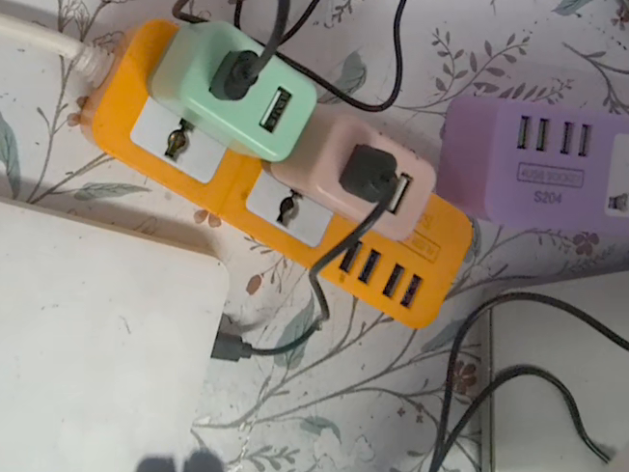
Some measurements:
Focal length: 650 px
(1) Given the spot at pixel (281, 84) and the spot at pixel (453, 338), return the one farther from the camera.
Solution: the spot at pixel (453, 338)
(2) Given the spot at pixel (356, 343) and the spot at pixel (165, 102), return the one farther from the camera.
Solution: the spot at pixel (356, 343)
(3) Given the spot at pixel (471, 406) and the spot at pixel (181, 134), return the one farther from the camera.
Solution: the spot at pixel (471, 406)
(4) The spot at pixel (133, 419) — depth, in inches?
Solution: about 9.7 in
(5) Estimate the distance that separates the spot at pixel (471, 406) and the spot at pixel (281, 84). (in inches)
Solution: about 7.6 in
